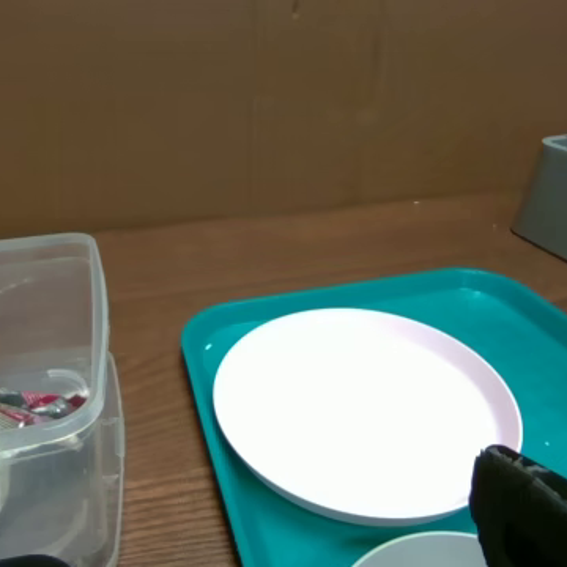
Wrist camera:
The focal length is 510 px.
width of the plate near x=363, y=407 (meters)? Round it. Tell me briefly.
roughly 0.18 m

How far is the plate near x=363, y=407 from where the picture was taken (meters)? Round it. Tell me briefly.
Estimated at 0.34 m.

